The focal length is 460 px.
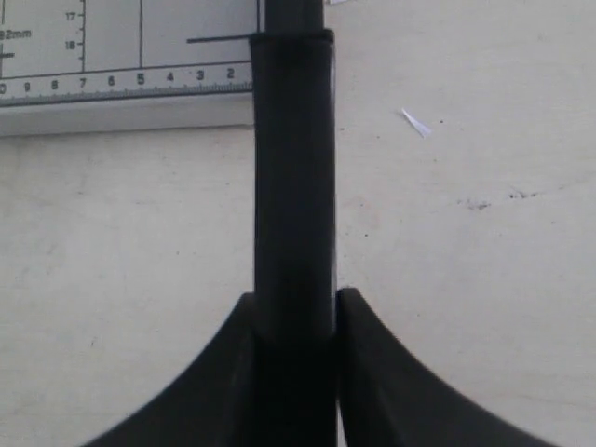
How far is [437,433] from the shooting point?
0.199 ft

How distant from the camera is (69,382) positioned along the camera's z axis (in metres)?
0.181

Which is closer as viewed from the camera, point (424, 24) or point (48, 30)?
point (48, 30)

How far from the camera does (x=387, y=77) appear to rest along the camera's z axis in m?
0.173

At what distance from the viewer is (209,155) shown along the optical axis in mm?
180

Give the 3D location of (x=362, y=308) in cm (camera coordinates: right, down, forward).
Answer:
(1.5, 2.4, 10.6)

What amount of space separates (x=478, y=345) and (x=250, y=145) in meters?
0.111

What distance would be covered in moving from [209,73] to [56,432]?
15.1cm

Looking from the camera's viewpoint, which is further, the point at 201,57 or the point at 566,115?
the point at 566,115

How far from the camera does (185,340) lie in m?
0.177

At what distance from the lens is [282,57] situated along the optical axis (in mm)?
85

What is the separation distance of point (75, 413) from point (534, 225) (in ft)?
0.610

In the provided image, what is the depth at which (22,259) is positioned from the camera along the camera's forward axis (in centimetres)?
18.6

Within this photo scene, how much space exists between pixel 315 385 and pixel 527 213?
0.114 meters

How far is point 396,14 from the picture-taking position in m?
0.174

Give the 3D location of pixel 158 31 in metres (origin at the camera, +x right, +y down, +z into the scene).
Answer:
(-0.043, -0.054, 0.145)

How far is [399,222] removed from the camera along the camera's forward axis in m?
0.170

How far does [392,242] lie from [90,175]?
0.122 m

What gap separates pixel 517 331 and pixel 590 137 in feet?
0.241

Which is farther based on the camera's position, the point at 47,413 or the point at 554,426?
the point at 47,413

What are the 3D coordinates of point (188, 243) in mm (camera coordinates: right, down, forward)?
(-42, 16, 179)
